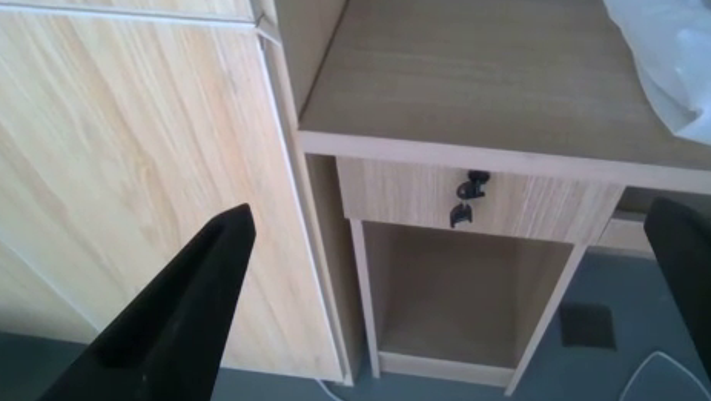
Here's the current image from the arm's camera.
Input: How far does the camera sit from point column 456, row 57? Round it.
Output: It's roughly 53 centimeters from the lens.
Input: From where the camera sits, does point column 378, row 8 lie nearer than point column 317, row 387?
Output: Yes
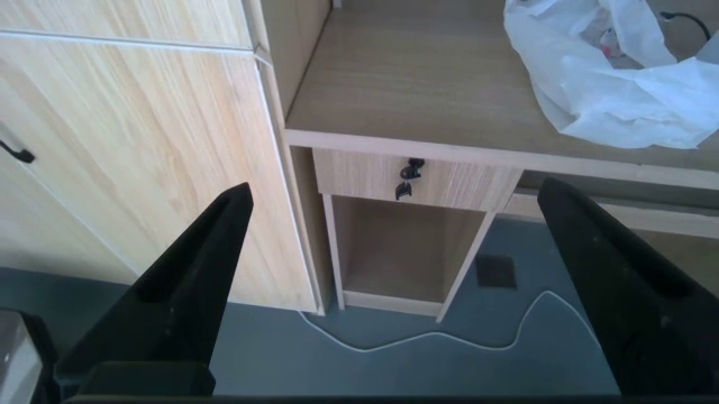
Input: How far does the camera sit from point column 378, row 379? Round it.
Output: It's roughly 90 centimeters from the lens.
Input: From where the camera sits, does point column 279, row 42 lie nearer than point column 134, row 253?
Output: Yes
